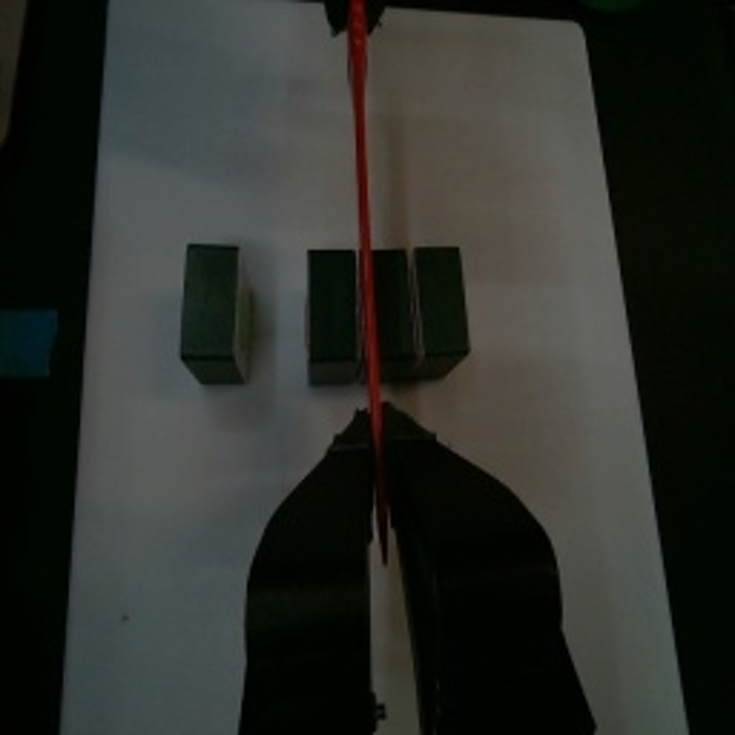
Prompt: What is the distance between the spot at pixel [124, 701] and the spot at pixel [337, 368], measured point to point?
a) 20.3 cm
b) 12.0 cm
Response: b) 12.0 cm

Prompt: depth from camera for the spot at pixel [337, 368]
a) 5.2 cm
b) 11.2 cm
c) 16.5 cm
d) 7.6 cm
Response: c) 16.5 cm

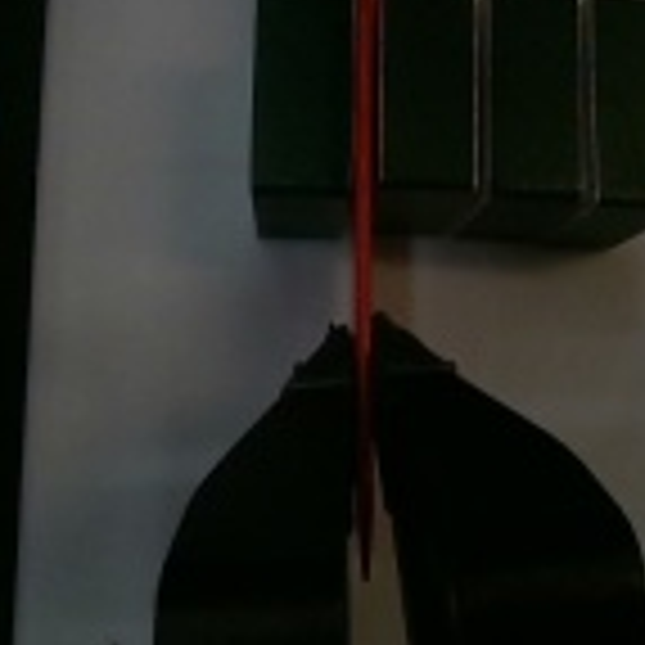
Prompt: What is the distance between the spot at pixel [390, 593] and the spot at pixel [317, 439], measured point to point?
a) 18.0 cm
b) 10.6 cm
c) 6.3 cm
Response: c) 6.3 cm

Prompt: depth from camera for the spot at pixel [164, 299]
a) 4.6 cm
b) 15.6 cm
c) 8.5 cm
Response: b) 15.6 cm

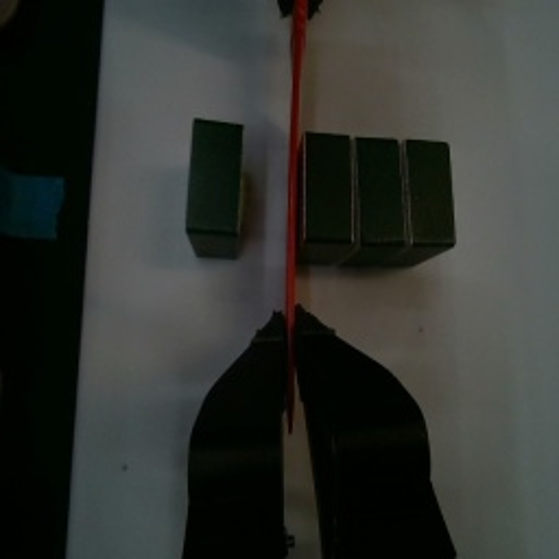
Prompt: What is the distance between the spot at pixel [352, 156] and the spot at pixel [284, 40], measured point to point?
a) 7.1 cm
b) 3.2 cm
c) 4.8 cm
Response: a) 7.1 cm

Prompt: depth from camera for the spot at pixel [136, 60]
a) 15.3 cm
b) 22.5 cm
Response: a) 15.3 cm

